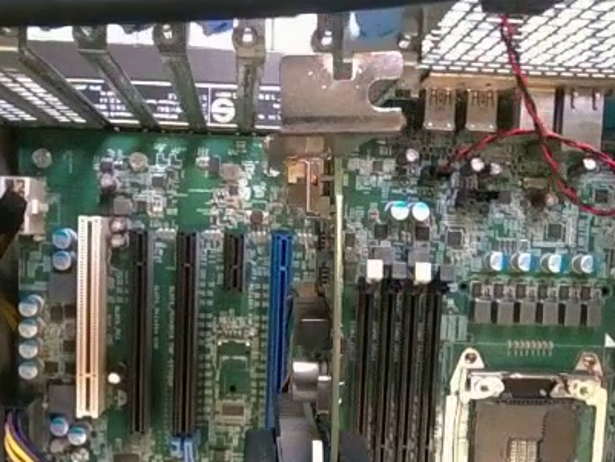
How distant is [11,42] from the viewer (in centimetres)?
15.2

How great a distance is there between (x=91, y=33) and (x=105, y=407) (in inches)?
6.58

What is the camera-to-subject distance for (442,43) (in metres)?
0.203

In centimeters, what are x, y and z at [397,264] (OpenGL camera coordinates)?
(3.7, -1.5, -25.6)

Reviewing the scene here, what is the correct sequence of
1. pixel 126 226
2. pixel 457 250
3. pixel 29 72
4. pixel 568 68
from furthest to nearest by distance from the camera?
pixel 457 250
pixel 126 226
pixel 568 68
pixel 29 72

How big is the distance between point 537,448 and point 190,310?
0.562ft

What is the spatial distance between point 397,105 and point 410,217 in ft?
0.159

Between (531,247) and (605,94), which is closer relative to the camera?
(605,94)

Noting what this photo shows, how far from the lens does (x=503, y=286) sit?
0.278 metres

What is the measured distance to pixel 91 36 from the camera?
155 millimetres

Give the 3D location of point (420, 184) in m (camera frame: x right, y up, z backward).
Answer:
(0.050, 0.020, -0.276)

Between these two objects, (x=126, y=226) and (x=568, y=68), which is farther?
(x=126, y=226)

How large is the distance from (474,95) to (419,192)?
0.045 metres

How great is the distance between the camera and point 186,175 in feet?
0.872

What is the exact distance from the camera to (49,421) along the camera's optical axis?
0.253 m

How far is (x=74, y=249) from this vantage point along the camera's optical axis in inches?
10.10

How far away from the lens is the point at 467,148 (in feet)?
0.914
